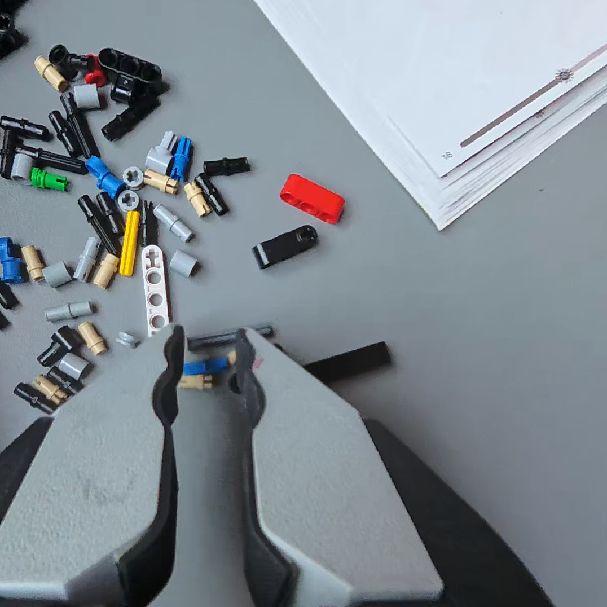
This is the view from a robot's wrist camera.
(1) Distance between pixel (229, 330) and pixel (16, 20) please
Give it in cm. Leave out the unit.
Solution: 14.0
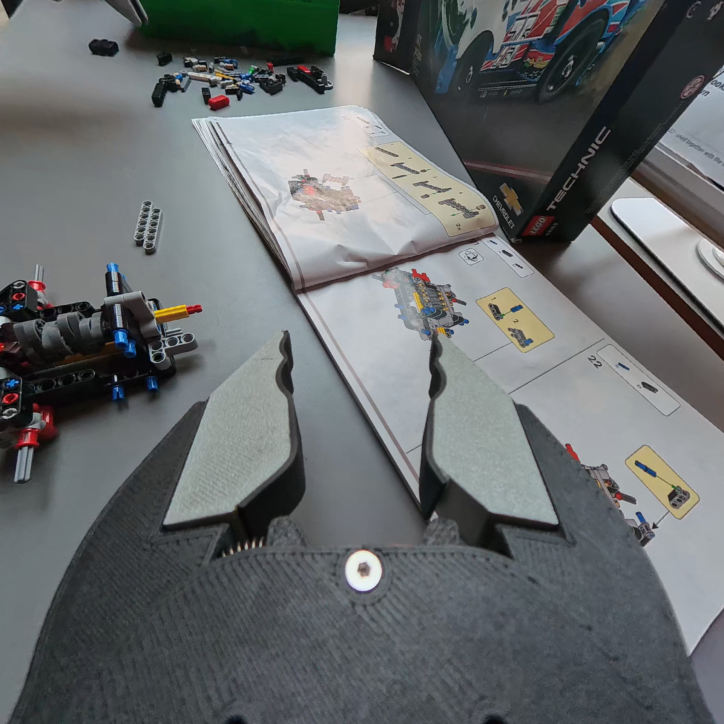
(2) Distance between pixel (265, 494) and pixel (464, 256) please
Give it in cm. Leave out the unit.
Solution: 24.5
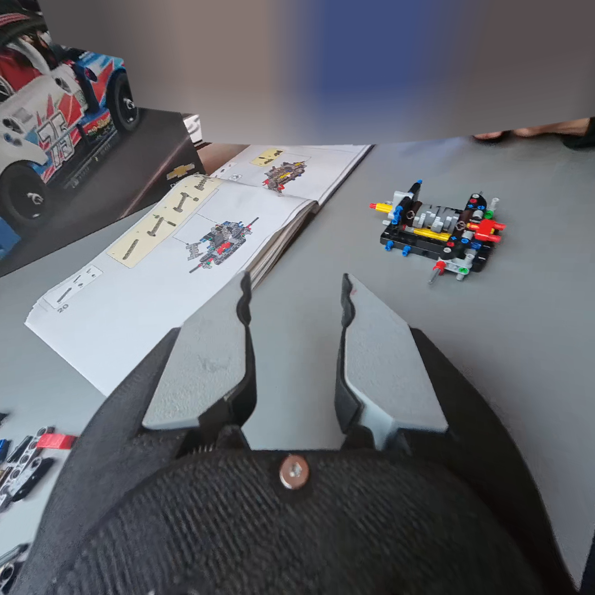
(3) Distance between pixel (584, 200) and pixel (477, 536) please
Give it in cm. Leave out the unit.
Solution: 34.6
